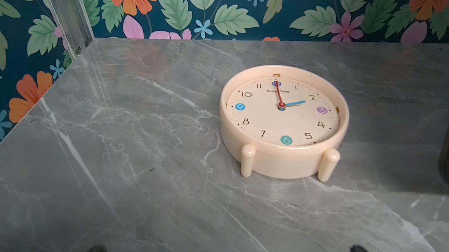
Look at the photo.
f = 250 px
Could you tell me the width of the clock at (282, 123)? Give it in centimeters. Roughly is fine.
11 centimeters
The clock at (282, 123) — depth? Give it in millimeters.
228 millimeters
